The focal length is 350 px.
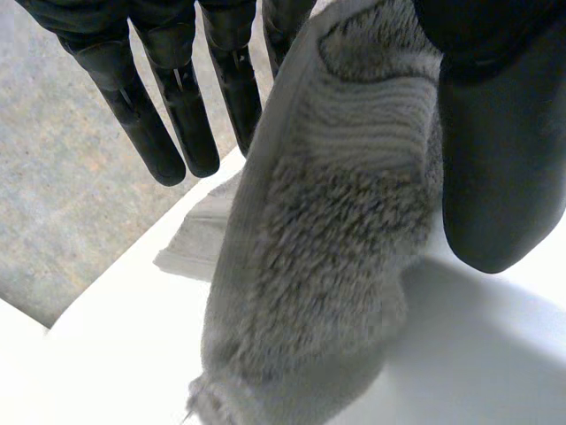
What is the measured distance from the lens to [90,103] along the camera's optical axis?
564 mm

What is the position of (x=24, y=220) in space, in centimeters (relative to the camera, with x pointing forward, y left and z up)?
(55.6, 42.0, -0.9)

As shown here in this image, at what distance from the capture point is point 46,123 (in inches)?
21.45

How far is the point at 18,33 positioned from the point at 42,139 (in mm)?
154

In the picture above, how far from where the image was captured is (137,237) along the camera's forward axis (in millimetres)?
626

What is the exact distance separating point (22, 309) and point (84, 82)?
1.278ft

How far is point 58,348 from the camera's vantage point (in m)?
0.442

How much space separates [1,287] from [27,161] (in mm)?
210

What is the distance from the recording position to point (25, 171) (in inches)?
21.45

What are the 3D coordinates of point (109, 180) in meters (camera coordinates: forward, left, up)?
(0.595, 0.301, 0.061)

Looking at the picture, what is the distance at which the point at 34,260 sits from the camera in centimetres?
57.1

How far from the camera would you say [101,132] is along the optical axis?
0.577 m

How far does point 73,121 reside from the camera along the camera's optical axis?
0.559 m

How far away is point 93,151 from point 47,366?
0.332 metres

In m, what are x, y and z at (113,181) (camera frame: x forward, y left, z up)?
(0.597, 0.294, 0.059)

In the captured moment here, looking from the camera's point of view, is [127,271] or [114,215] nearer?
[127,271]

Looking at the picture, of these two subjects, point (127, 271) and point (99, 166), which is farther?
point (99, 166)

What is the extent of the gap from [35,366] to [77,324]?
0.235ft

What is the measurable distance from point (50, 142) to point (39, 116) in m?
0.041

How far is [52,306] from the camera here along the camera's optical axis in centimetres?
59.4
